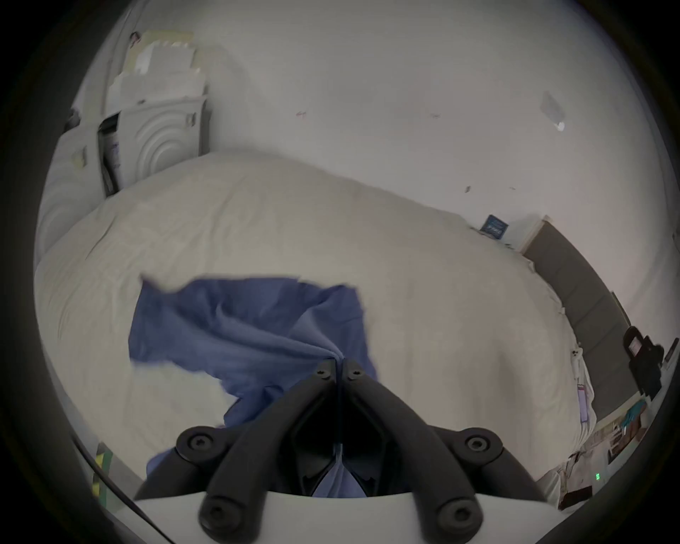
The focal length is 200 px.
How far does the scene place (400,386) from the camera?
267 millimetres

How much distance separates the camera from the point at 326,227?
50.7 cm

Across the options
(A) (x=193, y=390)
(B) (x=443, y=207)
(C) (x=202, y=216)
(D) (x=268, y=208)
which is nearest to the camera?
(A) (x=193, y=390)

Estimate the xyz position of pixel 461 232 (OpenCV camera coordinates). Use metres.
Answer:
(0.560, -0.188, 0.815)

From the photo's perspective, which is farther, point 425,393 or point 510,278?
point 510,278

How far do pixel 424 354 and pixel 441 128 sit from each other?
3.353 feet

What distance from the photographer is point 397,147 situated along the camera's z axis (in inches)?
33.81

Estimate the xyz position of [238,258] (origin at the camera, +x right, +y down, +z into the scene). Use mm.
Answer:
(-198, -27, 356)

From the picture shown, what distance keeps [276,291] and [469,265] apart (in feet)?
1.980

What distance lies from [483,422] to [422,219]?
2.395 ft

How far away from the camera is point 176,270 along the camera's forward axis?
0.292 metres

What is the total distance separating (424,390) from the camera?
0.879ft

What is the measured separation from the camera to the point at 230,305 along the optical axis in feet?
0.890

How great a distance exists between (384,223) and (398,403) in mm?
604

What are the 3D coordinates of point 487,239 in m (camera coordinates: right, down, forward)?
(0.799, -0.178, 0.893)

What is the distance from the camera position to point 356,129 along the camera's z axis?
0.834 metres

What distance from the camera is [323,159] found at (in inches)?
37.75

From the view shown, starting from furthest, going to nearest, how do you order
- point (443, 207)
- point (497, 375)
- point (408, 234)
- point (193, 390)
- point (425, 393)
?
point (443, 207)
point (408, 234)
point (497, 375)
point (425, 393)
point (193, 390)

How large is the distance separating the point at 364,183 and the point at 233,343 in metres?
1.007

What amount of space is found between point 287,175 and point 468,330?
32.05 inches

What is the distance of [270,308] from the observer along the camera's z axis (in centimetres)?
29.1

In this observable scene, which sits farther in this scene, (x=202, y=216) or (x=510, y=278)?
(x=510, y=278)

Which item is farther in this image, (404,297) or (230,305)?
(404,297)
